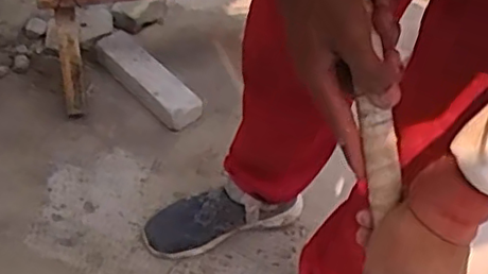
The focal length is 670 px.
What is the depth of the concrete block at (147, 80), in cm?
141.4
